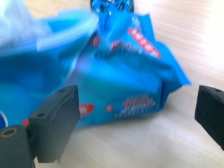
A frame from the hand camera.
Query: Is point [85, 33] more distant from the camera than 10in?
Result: no
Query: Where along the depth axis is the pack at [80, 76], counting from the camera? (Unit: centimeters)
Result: 11cm
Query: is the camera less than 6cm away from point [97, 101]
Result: no
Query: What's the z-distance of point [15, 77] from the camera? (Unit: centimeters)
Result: 11cm
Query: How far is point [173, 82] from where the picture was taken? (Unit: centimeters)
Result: 12cm
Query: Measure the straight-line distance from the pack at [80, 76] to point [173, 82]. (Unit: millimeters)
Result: 72mm
